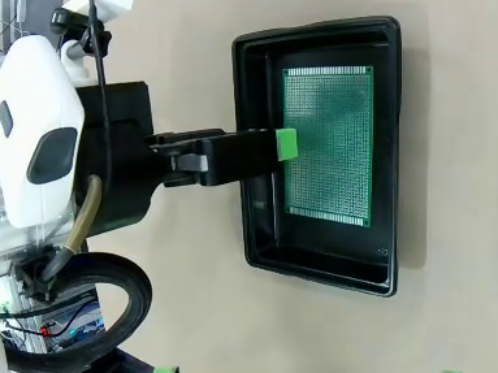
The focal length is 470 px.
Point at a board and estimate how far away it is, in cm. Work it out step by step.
Location: (327, 142)
Endpoints: (328, 66), (328, 220)
Size in pixels = 220 - 66 = 154 px
Real size ≈ 12.0 cm
Depth = focal length · real size / size in pixels = 470 · 12.0 / 154 = 36.6 cm
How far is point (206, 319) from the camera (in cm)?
50.6
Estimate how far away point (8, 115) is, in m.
0.181
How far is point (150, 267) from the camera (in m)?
0.543
